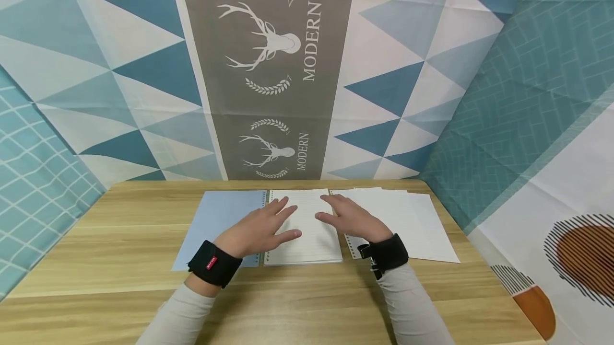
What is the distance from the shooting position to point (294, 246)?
20.85 inches

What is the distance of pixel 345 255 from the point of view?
532mm

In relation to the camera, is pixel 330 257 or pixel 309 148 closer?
pixel 330 257

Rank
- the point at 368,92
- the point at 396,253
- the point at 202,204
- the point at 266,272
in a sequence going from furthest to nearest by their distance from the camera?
1. the point at 202,204
2. the point at 368,92
3. the point at 266,272
4. the point at 396,253

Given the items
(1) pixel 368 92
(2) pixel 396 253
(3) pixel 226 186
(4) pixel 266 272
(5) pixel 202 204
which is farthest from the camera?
(3) pixel 226 186

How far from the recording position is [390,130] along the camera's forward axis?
61.8 cm

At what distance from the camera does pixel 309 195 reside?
2.235ft

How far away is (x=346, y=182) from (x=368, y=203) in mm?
113

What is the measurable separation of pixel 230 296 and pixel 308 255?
18.1cm

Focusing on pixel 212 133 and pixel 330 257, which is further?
pixel 212 133

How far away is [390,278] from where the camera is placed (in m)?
0.37

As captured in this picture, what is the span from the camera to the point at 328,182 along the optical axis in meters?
0.74

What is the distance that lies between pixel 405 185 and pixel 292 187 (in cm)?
37.4

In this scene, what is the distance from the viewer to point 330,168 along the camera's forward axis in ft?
2.35

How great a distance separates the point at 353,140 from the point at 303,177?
0.701ft

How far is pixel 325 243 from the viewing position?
0.55m

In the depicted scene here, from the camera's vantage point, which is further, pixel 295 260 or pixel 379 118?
pixel 379 118

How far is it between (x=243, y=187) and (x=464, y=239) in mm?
645

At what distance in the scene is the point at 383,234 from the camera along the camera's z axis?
1.323ft

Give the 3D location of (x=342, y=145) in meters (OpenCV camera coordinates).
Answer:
(0.088, -0.086, 0.648)

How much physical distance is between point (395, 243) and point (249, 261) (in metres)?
0.32

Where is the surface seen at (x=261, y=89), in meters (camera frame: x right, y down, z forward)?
(-0.117, -0.212, 0.513)

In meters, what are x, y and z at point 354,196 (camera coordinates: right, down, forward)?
(0.132, 0.084, 0.702)
